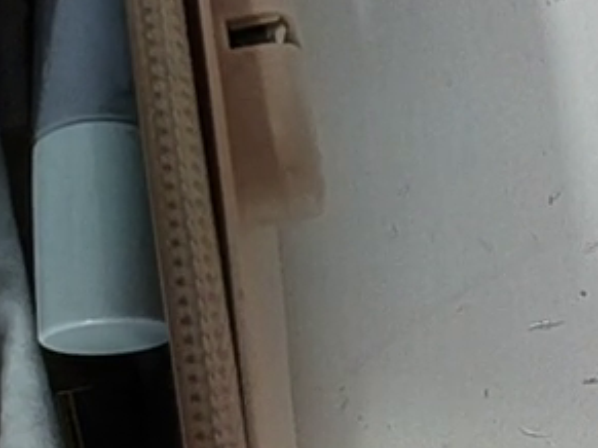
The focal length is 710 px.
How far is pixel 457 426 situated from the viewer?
0.542ft

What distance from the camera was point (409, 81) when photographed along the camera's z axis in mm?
176

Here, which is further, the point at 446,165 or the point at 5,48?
the point at 446,165

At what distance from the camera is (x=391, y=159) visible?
0.175m

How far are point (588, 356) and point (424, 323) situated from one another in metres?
0.041

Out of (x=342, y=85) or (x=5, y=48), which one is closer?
(x=5, y=48)

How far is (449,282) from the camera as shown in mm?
169

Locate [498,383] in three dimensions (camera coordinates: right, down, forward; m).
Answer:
(0.048, 0.038, 0.163)

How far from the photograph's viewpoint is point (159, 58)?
0.089 meters

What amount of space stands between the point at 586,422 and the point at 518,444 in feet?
0.056

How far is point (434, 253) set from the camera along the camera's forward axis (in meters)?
0.171

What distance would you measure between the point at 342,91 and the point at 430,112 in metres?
0.024

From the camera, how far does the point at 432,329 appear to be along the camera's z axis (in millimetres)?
169

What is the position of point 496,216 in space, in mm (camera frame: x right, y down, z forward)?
(47, -1, 166)

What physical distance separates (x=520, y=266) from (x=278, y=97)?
0.088 metres

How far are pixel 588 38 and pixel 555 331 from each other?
0.235 ft

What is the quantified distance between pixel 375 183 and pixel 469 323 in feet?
0.137

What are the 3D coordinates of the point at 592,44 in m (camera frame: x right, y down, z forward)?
(0.074, -0.043, 0.162)

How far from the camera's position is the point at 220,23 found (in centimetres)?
10.1

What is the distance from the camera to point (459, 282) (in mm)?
168
